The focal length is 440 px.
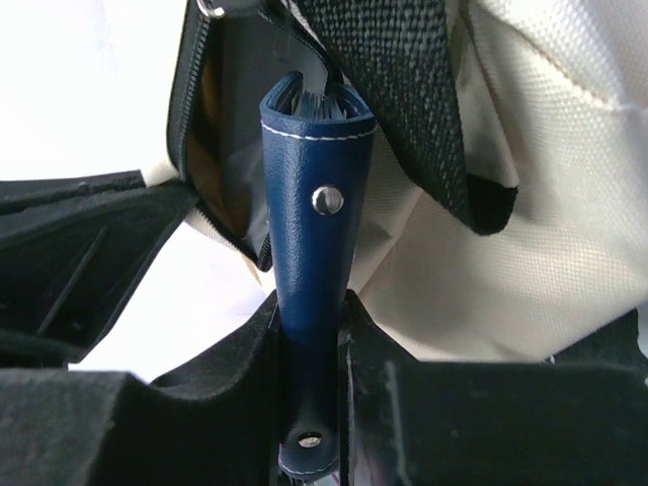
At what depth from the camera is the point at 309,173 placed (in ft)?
0.280

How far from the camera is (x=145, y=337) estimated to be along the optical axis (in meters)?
0.677

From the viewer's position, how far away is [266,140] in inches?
3.43

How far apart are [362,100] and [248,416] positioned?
6.3cm

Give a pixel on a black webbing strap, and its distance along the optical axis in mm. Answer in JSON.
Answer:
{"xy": [392, 82], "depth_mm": 80}

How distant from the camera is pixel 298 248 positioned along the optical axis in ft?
0.310

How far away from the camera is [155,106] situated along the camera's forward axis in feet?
0.440

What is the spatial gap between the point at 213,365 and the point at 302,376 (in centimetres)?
3.4

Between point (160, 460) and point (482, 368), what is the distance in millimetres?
30

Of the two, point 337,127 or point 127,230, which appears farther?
point 127,230

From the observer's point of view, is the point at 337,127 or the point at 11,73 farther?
the point at 11,73

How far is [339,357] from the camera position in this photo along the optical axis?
0.090 metres

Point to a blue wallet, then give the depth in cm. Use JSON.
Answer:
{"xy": [316, 229], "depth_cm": 9.1}

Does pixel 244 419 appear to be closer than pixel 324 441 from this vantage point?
Yes

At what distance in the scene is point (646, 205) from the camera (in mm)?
88

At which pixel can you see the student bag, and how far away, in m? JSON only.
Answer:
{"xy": [565, 203], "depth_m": 0.098}

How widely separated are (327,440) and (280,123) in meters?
0.087

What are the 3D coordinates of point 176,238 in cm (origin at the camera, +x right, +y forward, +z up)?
(-22.5, 67.5, 0.7)

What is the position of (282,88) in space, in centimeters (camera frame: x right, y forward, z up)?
(-0.9, 9.6, 3.4)

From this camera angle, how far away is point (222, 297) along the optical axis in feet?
2.331
